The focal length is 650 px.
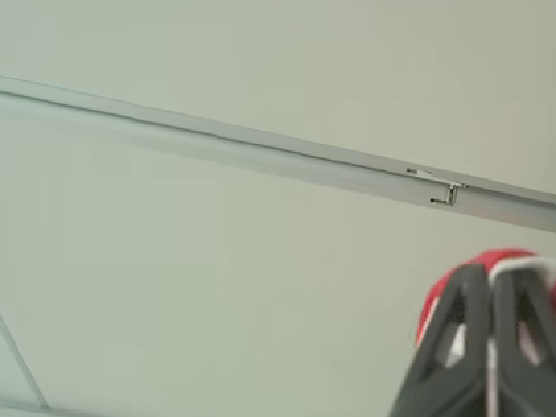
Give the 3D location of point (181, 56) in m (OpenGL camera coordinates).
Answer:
(-0.103, 0.173, -0.807)

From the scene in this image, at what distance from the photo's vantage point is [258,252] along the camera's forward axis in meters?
1.02

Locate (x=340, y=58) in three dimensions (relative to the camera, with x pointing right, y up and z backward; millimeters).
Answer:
(71, 171, -762)

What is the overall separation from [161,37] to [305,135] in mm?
195

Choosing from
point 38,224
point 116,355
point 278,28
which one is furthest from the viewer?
point 116,355

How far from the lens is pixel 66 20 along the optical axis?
807 mm

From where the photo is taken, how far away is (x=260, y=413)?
136.6cm

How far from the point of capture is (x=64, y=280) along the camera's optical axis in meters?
1.15

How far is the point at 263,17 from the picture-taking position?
0.75 metres

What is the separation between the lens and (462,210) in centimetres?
88.2

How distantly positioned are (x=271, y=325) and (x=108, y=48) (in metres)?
0.53

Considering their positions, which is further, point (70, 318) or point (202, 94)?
point (70, 318)

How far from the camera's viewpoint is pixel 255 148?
0.88 m

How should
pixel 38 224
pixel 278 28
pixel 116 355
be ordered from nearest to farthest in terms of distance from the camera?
pixel 278 28, pixel 38 224, pixel 116 355

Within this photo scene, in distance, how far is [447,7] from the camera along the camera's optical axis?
0.69 m

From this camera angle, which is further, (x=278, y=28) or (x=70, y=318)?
(x=70, y=318)

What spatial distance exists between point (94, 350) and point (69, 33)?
0.66m

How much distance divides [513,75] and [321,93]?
229 millimetres

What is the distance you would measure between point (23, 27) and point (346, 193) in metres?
0.41

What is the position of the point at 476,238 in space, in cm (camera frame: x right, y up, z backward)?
(28.0, -4.2, -90.9)

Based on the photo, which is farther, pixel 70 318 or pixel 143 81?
pixel 70 318

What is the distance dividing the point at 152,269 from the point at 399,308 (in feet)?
1.26

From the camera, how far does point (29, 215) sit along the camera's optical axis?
105.6 cm
